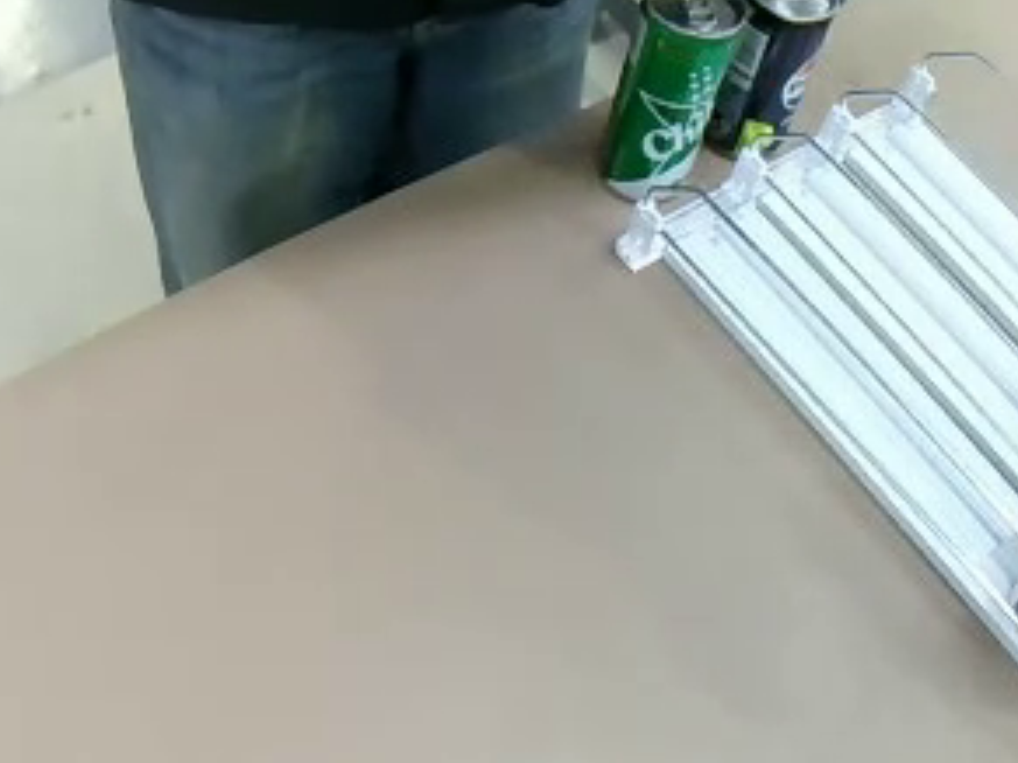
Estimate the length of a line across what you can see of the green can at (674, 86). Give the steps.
Actual size ≈ 4.8 cm
Edge pixels: (624, 70), (714, 100)
Apparent size = √((714 - 624)² + (100 - 70)²) = 95 px
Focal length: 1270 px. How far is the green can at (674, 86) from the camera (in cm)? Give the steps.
Depth = focal length × actual size / apparent size = 1270 × 4.8 / 95 = 64.2 cm
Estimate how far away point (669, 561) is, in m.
0.598
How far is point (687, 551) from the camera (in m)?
0.603
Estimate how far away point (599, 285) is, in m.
0.659
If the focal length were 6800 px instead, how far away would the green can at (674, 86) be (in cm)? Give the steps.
Depth = focal length × actual size / apparent size = 6800 × 4.8 / 95 = 343.6 cm
